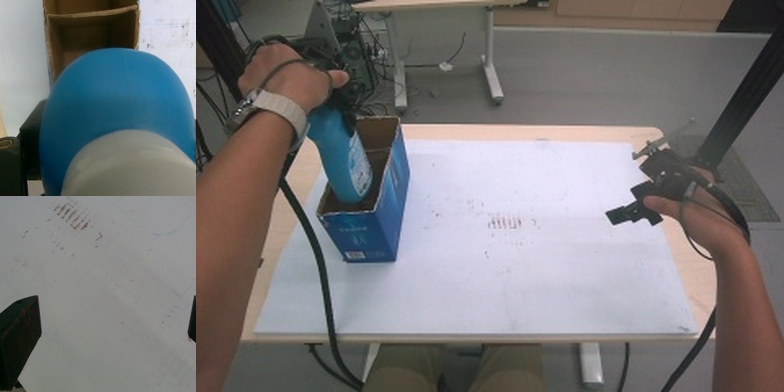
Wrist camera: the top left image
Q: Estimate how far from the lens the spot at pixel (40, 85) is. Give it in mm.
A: 366
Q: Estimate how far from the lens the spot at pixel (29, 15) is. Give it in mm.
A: 332
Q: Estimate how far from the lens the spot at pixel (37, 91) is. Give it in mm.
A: 368
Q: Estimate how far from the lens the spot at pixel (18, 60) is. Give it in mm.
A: 350
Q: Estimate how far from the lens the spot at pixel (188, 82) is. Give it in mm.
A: 391
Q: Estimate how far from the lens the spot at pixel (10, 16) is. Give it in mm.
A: 330
